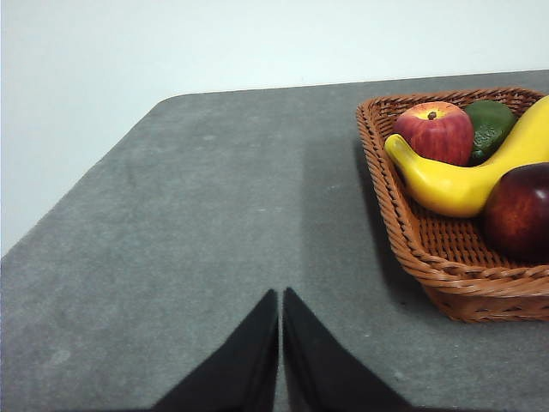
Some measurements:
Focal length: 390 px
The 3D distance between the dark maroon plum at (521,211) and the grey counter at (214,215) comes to 250 mm.
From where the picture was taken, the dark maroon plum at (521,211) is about 251 mm away.
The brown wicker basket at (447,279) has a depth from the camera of 202 mm.
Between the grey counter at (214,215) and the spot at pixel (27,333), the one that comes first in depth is the spot at pixel (27,333).
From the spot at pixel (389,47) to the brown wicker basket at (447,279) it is 561 mm.
